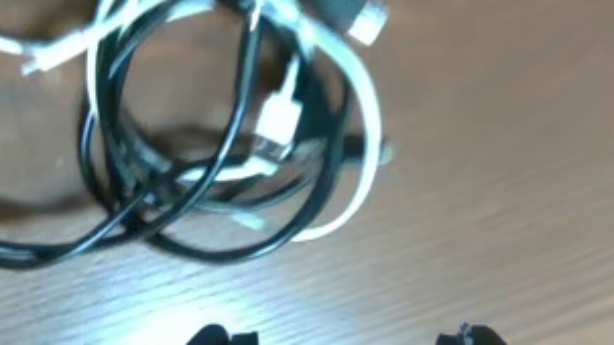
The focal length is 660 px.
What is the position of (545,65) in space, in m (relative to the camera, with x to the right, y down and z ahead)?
(0.116, -0.052, 0.311)

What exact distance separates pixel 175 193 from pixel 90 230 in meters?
0.035

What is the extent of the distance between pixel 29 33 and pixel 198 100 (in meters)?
0.066

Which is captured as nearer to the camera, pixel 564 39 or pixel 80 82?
pixel 80 82

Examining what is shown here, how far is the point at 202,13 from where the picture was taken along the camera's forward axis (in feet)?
0.867

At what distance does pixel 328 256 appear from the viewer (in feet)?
0.951

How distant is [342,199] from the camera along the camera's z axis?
0.950 feet

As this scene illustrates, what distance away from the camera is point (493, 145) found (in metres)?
0.307

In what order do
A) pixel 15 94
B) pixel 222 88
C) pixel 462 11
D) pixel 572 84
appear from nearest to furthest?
1. pixel 15 94
2. pixel 222 88
3. pixel 462 11
4. pixel 572 84

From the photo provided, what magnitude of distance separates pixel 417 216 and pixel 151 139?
0.399ft

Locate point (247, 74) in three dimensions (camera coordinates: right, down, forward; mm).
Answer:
(-23, -39, 261)

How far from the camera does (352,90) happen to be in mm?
280

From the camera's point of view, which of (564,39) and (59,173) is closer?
(59,173)

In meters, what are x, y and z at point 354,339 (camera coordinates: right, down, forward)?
(0.022, 0.074, 0.297)

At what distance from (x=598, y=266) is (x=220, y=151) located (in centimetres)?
20.4

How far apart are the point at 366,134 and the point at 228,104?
0.198 feet

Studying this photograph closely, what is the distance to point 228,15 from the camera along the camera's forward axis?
267 mm

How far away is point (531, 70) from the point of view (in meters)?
0.309

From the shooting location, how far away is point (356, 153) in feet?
0.937

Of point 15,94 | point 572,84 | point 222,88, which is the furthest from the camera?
point 572,84

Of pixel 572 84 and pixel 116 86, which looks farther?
pixel 572 84

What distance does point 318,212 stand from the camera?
10.86 inches

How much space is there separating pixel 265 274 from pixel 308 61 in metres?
0.091
